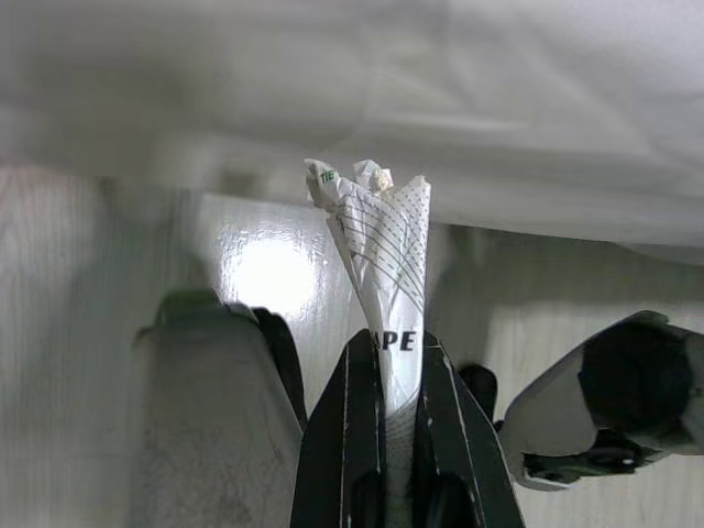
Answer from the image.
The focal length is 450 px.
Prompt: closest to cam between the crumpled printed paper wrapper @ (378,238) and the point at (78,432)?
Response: The crumpled printed paper wrapper @ (378,238)

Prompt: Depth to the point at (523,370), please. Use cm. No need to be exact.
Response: 66 cm

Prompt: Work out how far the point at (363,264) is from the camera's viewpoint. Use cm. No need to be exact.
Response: 8 cm

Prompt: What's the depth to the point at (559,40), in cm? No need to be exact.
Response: 14 cm

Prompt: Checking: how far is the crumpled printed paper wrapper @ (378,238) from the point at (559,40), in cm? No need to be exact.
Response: 10 cm

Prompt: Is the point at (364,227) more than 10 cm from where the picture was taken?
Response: No

